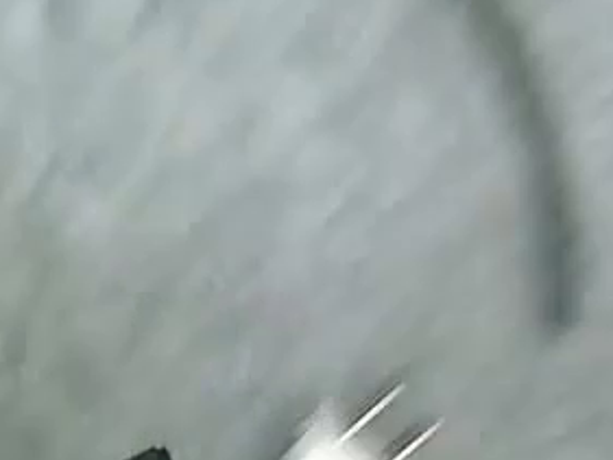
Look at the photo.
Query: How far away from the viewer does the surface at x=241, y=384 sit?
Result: 213 mm
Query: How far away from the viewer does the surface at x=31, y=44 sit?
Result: 184 mm
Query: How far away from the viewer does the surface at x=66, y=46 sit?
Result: 185 mm
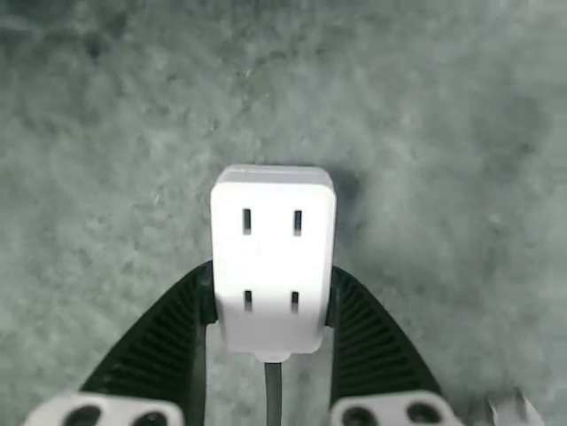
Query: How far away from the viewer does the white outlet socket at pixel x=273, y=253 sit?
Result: 106 mm
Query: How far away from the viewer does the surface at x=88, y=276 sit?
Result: 135 mm
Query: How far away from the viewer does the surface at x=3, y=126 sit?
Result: 116 mm
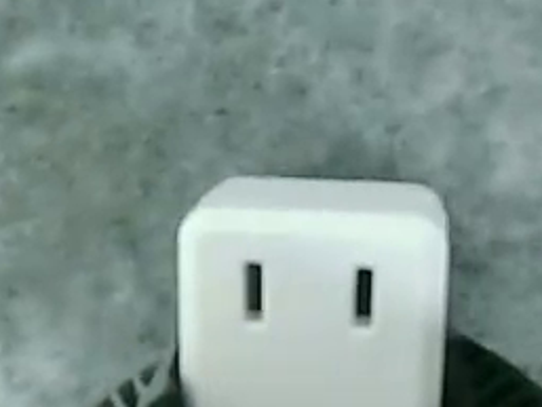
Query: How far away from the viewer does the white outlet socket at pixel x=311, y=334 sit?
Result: 107 mm
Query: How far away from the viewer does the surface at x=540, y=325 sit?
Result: 122 mm
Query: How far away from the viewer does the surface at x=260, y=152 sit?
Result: 125 mm
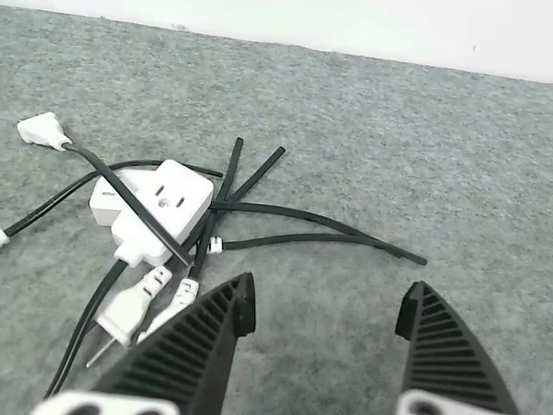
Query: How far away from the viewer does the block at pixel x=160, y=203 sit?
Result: 195 mm
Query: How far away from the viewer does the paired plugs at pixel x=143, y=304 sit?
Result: 186 mm
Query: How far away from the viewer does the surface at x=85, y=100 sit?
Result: 296 mm
